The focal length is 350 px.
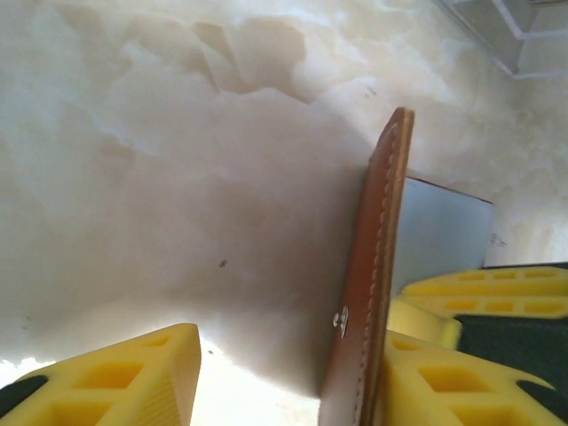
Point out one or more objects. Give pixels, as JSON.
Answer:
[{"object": "card holder", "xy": [368, 293]}]

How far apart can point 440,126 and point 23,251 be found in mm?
167

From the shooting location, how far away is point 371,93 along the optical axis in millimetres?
140

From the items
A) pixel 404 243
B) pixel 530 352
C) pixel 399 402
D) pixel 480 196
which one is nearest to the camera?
pixel 399 402

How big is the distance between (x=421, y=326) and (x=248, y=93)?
99mm

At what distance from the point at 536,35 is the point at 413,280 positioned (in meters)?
0.15

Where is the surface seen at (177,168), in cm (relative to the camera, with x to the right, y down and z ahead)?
(-3.2, -1.5, 11.1)

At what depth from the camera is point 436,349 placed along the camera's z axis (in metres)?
0.08

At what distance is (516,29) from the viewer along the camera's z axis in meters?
0.17

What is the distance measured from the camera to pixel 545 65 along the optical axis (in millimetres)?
189

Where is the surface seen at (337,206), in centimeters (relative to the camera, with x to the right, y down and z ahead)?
(2.4, -0.4, 14.0)

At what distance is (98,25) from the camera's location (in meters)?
0.10

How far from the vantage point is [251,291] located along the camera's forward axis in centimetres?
12.8

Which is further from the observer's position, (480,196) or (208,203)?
(480,196)

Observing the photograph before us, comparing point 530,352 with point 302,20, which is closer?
point 530,352

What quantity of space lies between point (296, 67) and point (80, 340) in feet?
0.38

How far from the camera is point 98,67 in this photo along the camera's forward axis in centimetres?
9.8

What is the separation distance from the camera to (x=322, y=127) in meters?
0.13
